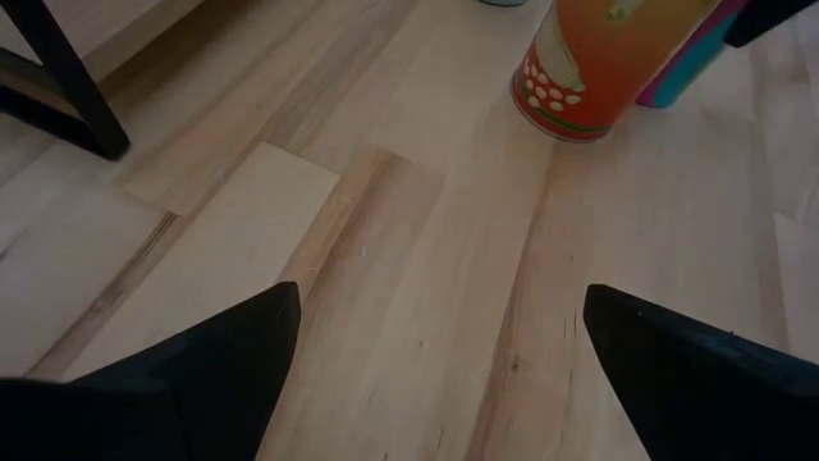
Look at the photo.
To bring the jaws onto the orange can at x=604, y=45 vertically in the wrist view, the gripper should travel 2.8 in up.
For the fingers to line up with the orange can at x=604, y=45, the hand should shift 2.8 in to the right.
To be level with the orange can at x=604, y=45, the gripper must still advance 3.8 in.
